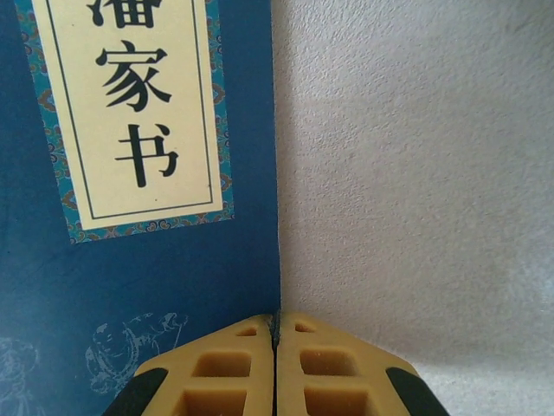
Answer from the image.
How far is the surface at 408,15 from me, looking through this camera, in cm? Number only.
6.6
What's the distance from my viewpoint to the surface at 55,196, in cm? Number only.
7.0
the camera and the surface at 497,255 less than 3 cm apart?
No.
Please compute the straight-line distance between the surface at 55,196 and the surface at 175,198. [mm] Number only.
24
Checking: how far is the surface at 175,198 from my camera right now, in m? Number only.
0.076
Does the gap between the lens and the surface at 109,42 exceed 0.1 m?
No.
